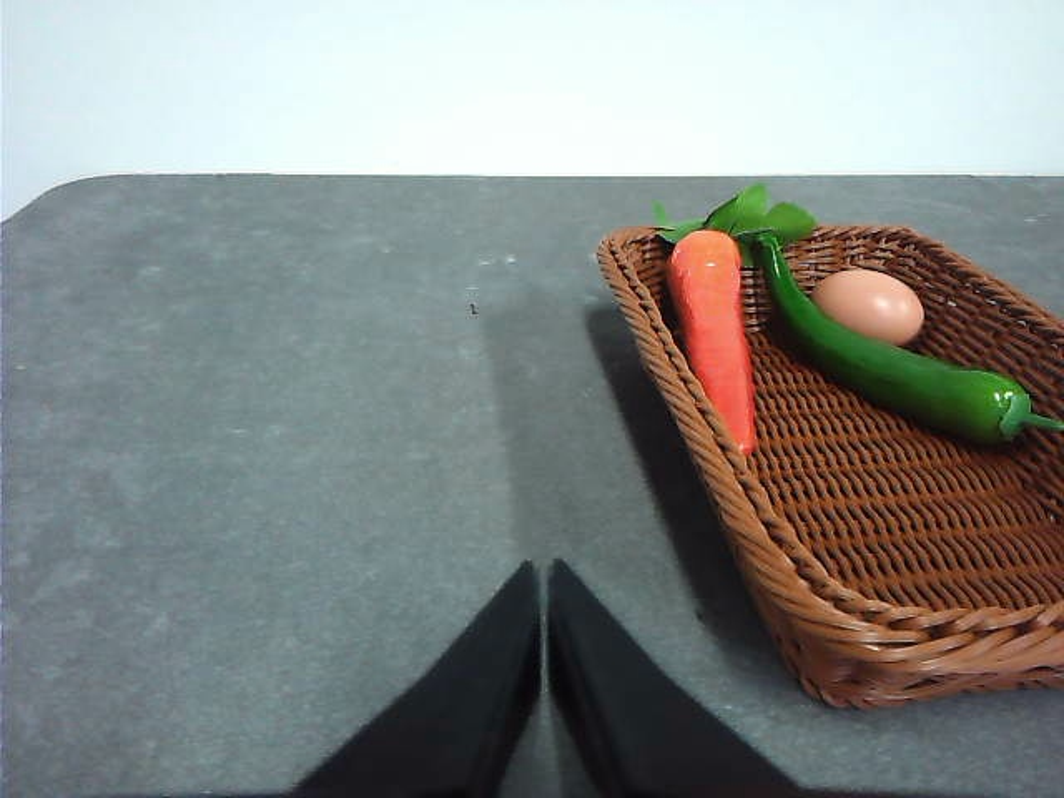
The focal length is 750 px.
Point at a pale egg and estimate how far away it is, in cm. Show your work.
Location: (870, 306)
Edges: (823, 279), (922, 328)
Apparent span = sqrt((922 - 823)^2 + (328 - 279)^2) = 110 px
Physical span ≈ 5.7 cm
Depth = focal length * physical span / apparent span = 750 * 5.7 / 110 = 38.9 cm
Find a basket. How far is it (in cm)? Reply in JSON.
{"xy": [866, 532], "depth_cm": 29.8}
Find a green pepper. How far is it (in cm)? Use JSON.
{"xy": [890, 371], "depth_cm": 36.2}
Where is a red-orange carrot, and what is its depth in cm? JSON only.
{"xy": [719, 333], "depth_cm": 36.0}
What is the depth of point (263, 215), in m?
0.607
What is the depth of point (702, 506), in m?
0.325
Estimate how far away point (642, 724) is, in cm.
7.5
